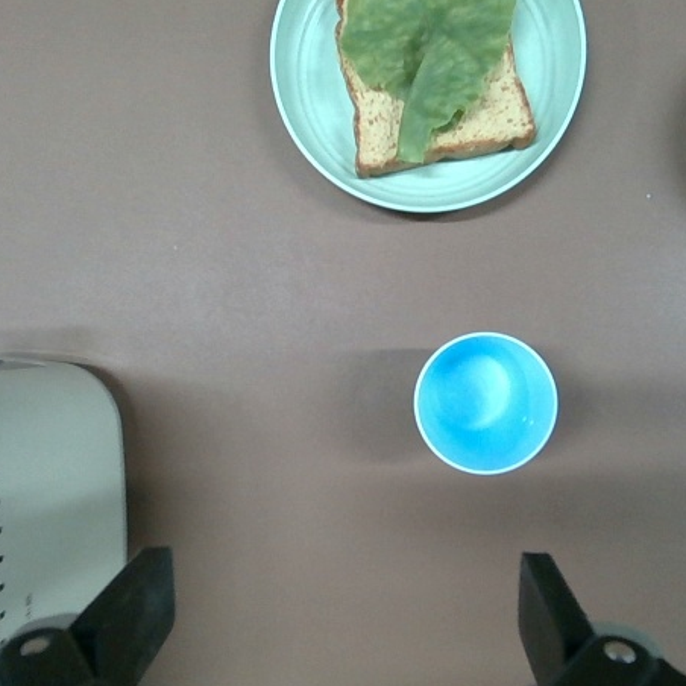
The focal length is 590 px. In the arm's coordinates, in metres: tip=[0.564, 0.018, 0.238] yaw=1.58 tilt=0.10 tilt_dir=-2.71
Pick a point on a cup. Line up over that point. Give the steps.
Cup: pixel (486, 396)
Where the gripper would land: (384, 452)
Gap right in the picture ≈ 0.069 m
Gap up in the picture ≈ 0.037 m
Picture right, in the arm's axes = (cos(yaw), sin(yaw)) = (cos(1.58), sin(1.58)) = (-0.009, 1.000)
Picture up, in the arm's axes = (-sin(yaw), cos(yaw)) = (-1.000, -0.009)
Move = gap right × picture right + gap up × picture up = 0.069 × (-0.009, 1.000) + 0.037 × (-1.000, -0.009) = (-0.038, 0.069) m
Goal = tip + move = (0.564, 0.018) + (-0.038, 0.069) = (0.526, 0.087) m
Distance to move = √((-0.038)² + 0.069²) = 0.079 m
Lined up before moving (within 0.02 m)? 0.079 ≥ 0.02, so no
